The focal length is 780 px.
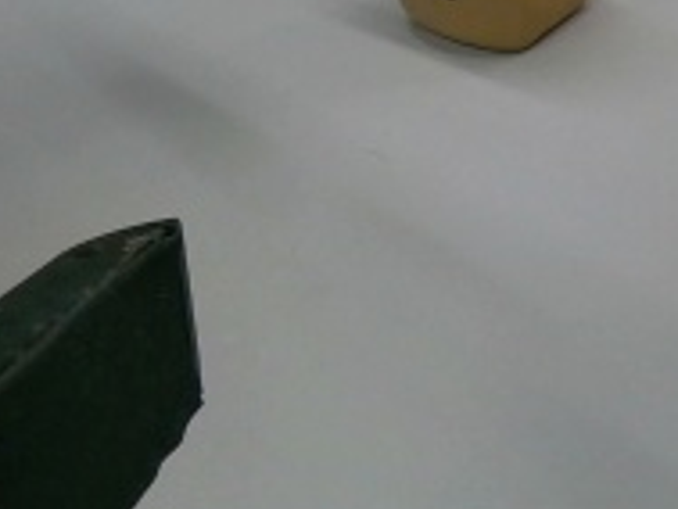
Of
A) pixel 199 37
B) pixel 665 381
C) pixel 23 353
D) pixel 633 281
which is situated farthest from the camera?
pixel 199 37

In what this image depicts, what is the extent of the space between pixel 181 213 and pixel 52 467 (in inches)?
8.48

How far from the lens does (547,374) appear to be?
0.192 m

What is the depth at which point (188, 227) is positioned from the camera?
27.8 centimetres

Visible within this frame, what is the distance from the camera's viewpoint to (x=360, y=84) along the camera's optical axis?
31.3 cm

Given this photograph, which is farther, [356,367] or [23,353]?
[356,367]

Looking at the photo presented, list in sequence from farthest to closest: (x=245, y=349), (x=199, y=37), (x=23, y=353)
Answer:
(x=199, y=37) > (x=245, y=349) > (x=23, y=353)

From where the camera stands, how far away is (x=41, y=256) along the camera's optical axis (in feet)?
0.948

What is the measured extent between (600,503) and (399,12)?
0.248m

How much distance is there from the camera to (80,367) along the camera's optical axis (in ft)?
0.250

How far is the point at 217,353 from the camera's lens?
0.231 metres

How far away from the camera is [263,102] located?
32.4 cm

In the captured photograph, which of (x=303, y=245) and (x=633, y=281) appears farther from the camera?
(x=303, y=245)

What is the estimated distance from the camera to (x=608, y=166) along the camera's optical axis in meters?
0.238

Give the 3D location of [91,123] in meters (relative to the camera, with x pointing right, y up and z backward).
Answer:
(-0.100, 0.055, -0.348)

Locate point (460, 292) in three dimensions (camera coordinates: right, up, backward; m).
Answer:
(0.035, -0.011, -0.220)

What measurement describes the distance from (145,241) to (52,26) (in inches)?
15.28

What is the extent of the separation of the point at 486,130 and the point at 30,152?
187 mm

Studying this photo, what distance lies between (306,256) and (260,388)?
4.9cm

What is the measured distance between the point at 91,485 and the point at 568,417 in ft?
0.422

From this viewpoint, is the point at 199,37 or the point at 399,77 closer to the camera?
the point at 399,77

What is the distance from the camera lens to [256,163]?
293mm

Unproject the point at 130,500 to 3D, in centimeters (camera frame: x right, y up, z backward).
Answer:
(-2.0, -2.4, -8.5)
